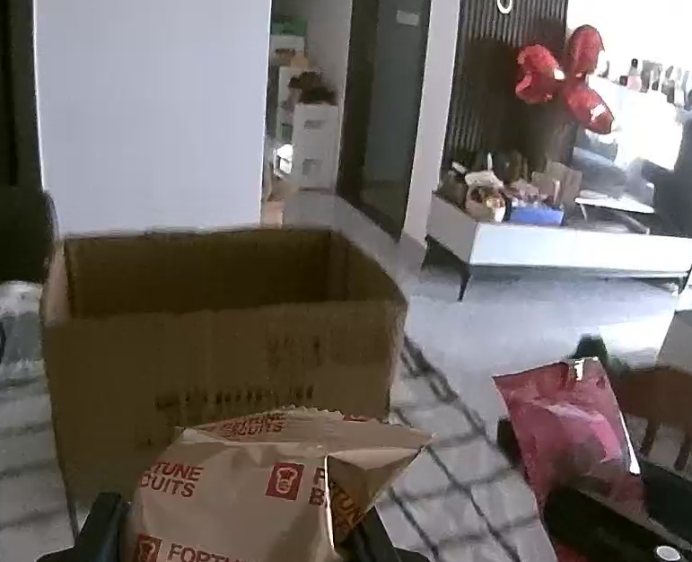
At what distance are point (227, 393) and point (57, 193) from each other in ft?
3.900

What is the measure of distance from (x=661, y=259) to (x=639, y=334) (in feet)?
2.365

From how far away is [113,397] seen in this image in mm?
304

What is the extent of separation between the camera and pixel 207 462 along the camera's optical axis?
10.2 cm

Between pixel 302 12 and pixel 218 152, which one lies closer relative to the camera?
pixel 218 152

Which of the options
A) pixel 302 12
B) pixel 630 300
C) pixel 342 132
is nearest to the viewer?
pixel 630 300

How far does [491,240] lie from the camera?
93.37 inches

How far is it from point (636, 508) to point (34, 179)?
1.432 metres

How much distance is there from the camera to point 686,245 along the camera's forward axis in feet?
9.934

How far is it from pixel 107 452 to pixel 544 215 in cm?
241.3

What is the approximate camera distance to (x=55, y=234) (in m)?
0.667

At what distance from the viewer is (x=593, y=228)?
8.667 ft

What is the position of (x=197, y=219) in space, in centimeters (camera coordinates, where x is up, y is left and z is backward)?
(17.4, 40.0, -147.6)

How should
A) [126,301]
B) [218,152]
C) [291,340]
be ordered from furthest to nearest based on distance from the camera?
[218,152]
[126,301]
[291,340]

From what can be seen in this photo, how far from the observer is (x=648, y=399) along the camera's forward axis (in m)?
0.523

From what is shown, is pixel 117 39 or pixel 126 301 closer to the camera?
pixel 126 301

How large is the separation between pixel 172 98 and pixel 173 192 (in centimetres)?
25.8

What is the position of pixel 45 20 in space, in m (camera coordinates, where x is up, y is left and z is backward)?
(0.662, 0.672, -1.082)

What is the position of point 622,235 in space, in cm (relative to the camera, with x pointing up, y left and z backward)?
(28.9, -150.8, -273.0)

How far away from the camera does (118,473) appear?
0.333 metres

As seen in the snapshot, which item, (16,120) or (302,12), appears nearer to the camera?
(16,120)

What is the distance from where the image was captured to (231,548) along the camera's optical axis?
3.54 inches

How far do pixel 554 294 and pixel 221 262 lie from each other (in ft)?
8.584
